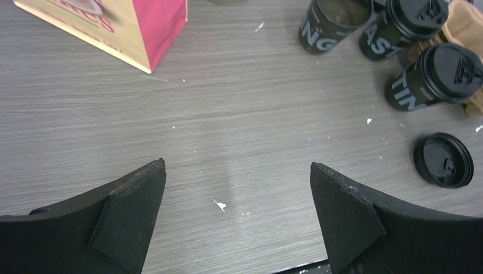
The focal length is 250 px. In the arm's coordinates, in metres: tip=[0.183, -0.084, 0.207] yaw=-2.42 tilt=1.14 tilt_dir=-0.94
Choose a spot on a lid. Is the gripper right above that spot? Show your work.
Lid: at (443, 162)
Where the gripper would land: (210, 188)
Offset right in the picture ≈ 0.382 m
Offset up in the picture ≈ 0.044 m
Picture right, in the arm's axes = (cos(yaw), sin(yaw)) = (cos(-2.42), sin(-2.42)) = (-0.751, -0.661)
Picture up, in the arm's axes = (-sin(yaw), cos(yaw)) = (0.661, -0.751)
Move = offset right × picture right + offset up × picture up = 0.382 × (-0.751, -0.661) + 0.044 × (0.661, -0.751) = (-0.258, -0.286) m
Target = tip + move = (0.183, -0.084) + (-0.258, -0.286) = (-0.075, -0.370) m
Distance to move = √((-0.258)² + (-0.286)²) = 0.385 m
Lined up (within 0.02 m)? 0.385 ≥ 0.02, so no
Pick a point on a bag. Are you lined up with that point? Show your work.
Bag: at (131, 28)
Where the gripper would land: (210, 188)
Offset right in the picture ≈ -0.100 m
Offset up in the picture ≈ 0.165 m
Picture right, in the arm's axes = (cos(yaw), sin(yaw)) = (cos(-2.42), sin(-2.42)) = (-0.751, -0.661)
Picture up, in the arm's axes = (-sin(yaw), cos(yaw)) = (0.661, -0.751)
Move = offset right × picture right + offset up × picture up = -0.100 × (-0.751, -0.661) + 0.165 × (0.661, -0.751) = (0.184, -0.058) m
Target = tip + move = (0.183, -0.084) + (0.184, -0.058) = (0.367, -0.142) m
Distance to move = √(0.184² + (-0.058)²) = 0.193 m
Lined up (within 0.02 m)? 0.193 ≥ 0.02, so no
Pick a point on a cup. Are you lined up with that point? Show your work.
Cup: at (443, 78)
Where the gripper would land: (210, 188)
Offset right in the picture ≈ 0.298 m
Offset up in the picture ≈ 0.140 m
Picture right, in the arm's axes = (cos(yaw), sin(yaw)) = (cos(-2.42), sin(-2.42)) = (-0.751, -0.661)
Picture up, in the arm's axes = (-sin(yaw), cos(yaw)) = (0.661, -0.751)
Move = offset right × picture right + offset up × picture up = 0.298 × (-0.751, -0.661) + 0.140 × (0.661, -0.751) = (-0.131, -0.302) m
Target = tip + move = (0.183, -0.084) + (-0.131, -0.302) = (0.052, -0.386) m
Distance to move = √((-0.131)² + (-0.302)²) = 0.329 m
Lined up (within 0.02 m)? 0.329 ≥ 0.02, so no
